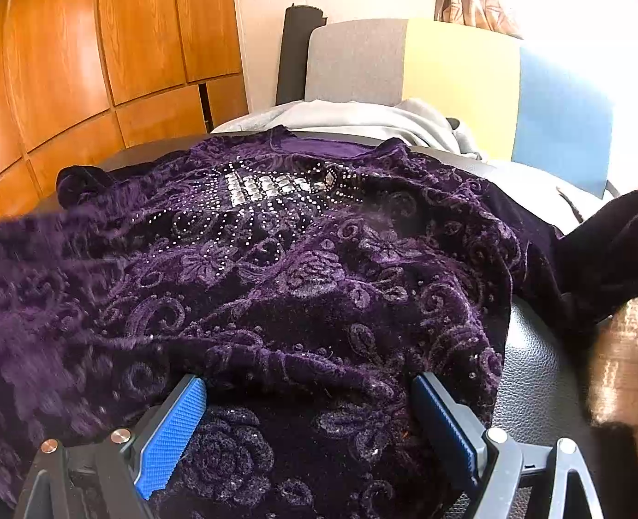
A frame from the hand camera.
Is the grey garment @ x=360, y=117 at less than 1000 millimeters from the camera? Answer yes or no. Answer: Yes.
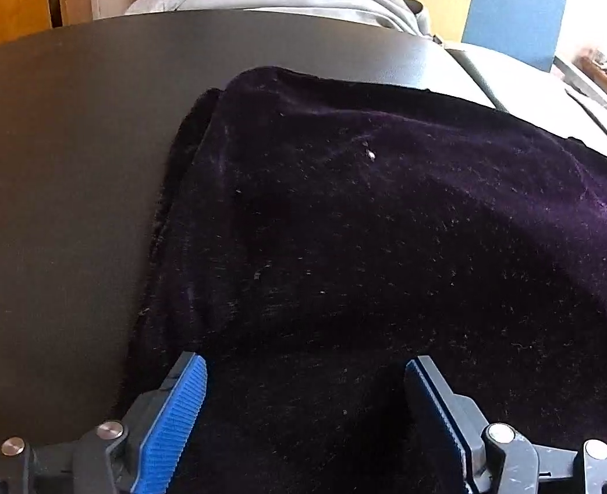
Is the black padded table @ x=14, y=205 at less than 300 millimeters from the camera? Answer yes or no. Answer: Yes.
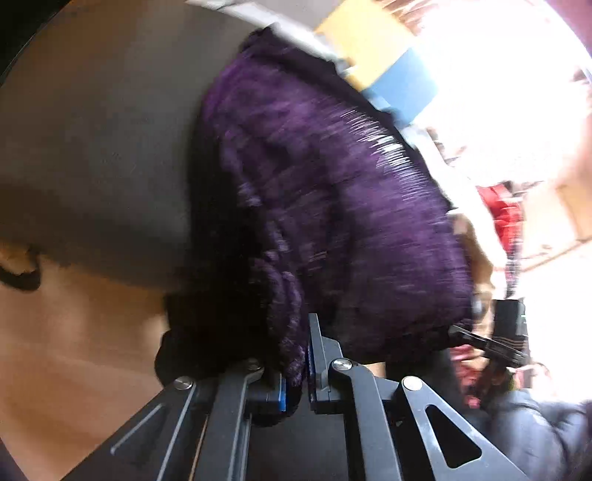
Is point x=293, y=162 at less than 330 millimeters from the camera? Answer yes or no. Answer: Yes.
